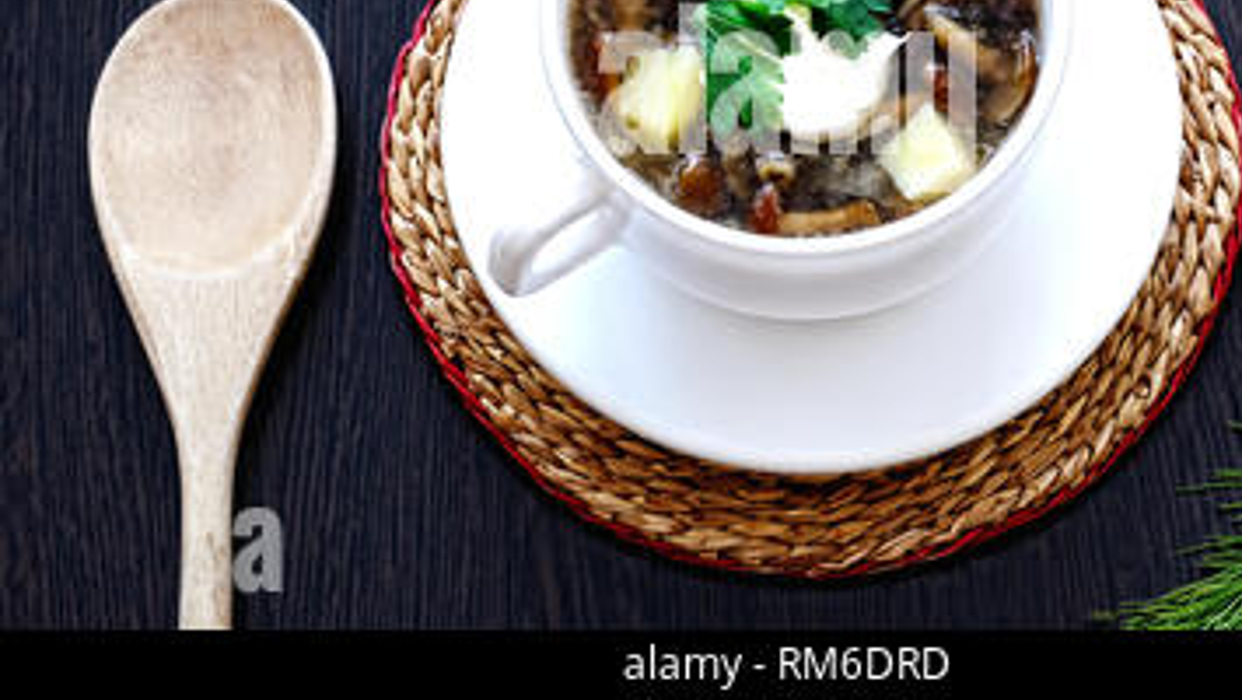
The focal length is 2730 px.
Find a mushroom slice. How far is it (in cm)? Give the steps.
Location: (827, 222)
Opposite edges: (778, 225), (879, 215)
Size in the image = √((879 − 778)² + (225 − 215)²) = 101 px
Physical size ≈ 2.3 cm
Depth = focal length × physical size ÷ size in the image = 2730 × 2.3 ÷ 101 = 62.2 cm
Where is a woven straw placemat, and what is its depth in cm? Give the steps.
Location: (858, 498)
Opposite edges: (432, 337), (1208, 330)
Size in the image = √((1208 − 432)² + (337 − 330)²) = 776 px
Physical size ≈ 19.3 cm
Depth = focal length × physical size ÷ size in the image = 2730 × 19.3 ÷ 776 = 67.9 cm
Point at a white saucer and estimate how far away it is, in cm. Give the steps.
Location: (855, 358)
Opposite edges: (456, 225), (1149, 253)
Size in the image = √((1149 − 456)² + (253 − 225)²) = 694 px
Physical size ≈ 16.4 cm
Depth = focal length × physical size ÷ size in the image = 2730 × 16.4 ÷ 694 = 64.5 cm
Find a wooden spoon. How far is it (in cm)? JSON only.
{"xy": [208, 222], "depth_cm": 69.4}
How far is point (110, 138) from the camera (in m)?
0.703
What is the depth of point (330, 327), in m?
0.707
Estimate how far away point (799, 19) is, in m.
0.627
